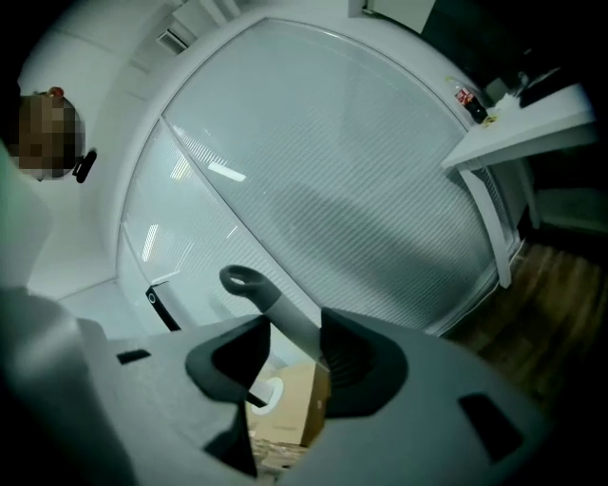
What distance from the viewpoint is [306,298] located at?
626 millimetres

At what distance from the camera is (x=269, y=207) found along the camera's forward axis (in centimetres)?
59.0

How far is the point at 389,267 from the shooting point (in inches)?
21.33

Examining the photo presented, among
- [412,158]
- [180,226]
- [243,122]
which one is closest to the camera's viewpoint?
[412,158]

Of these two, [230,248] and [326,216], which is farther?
[230,248]

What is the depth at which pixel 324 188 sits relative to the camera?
1.757 ft

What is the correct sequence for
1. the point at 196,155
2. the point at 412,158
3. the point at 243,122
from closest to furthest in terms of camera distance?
the point at 412,158, the point at 243,122, the point at 196,155

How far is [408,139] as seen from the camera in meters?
0.428

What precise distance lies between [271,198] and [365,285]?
1.791 feet

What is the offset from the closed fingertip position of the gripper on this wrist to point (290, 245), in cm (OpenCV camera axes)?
(-3.8, -4.1, 49.8)

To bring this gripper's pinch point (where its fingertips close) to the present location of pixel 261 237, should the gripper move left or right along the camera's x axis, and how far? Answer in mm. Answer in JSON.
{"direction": "left", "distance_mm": 166}

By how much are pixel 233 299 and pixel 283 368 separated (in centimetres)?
56.6

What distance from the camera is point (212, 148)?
58.4 cm

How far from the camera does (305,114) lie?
1.592ft

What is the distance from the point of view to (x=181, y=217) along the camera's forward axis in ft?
2.259

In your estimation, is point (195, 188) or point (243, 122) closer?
point (243, 122)

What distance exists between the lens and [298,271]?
62.0 cm

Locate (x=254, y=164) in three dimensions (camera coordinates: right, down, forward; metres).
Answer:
(-0.203, -0.339, 0.565)

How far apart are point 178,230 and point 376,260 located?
1.072 metres

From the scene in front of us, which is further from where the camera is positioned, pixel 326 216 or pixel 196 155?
pixel 196 155

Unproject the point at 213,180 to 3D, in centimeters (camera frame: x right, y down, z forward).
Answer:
(-43.1, -30.4, 61.3)

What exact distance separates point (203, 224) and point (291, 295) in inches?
22.62

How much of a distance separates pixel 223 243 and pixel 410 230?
84.6cm

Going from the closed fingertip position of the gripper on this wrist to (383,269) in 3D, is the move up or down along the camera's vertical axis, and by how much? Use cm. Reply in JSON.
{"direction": "down", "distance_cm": 5.9}

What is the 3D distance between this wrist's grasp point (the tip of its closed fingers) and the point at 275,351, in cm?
89.3

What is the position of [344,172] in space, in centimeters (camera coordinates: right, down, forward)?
(16.7, -27.1, 50.9)

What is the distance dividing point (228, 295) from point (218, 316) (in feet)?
0.717
